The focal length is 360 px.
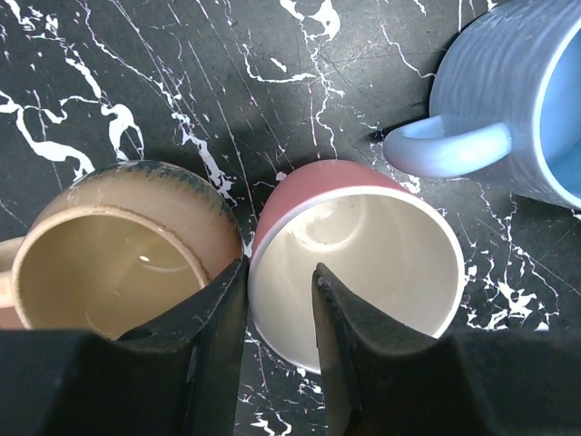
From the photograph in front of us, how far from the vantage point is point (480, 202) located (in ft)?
0.76

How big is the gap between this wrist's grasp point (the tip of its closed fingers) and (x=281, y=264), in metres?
0.05

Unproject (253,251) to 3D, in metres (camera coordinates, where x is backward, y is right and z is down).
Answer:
(-0.132, -0.011, 0.011)

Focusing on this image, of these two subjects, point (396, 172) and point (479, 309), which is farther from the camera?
point (479, 309)

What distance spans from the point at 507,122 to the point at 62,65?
0.23 metres

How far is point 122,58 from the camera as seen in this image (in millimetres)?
198

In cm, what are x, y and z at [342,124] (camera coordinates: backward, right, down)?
(-21.2, 3.5, -5.7)

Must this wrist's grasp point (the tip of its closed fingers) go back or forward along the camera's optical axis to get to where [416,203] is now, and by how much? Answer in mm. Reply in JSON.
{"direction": "back", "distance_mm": 26}

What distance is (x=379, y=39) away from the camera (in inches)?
7.76

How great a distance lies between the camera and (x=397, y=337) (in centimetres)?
7.2

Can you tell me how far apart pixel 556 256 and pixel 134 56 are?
0.987 ft

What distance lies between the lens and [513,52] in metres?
0.14

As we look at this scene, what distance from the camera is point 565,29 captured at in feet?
0.40

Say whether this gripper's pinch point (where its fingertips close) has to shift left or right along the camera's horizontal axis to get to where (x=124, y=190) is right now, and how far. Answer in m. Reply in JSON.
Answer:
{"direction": "left", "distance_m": 0.063}

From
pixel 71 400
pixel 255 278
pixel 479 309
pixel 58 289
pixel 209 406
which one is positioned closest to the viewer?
pixel 71 400

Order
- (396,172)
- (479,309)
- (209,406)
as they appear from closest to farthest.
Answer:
1. (209,406)
2. (396,172)
3. (479,309)

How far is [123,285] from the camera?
212mm

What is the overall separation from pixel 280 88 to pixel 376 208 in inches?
3.49

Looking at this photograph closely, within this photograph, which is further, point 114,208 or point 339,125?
point 339,125

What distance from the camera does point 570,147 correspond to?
0.686ft

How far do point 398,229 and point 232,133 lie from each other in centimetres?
10.9

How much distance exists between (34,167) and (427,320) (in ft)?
0.78

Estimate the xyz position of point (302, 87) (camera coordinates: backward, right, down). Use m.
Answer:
(-0.205, 0.011, -0.076)

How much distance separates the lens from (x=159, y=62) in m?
0.20

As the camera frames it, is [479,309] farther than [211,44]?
Yes

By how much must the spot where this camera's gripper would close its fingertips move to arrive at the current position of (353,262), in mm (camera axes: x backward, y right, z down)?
(-64, 43, 6)

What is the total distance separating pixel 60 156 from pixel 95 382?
0.22m
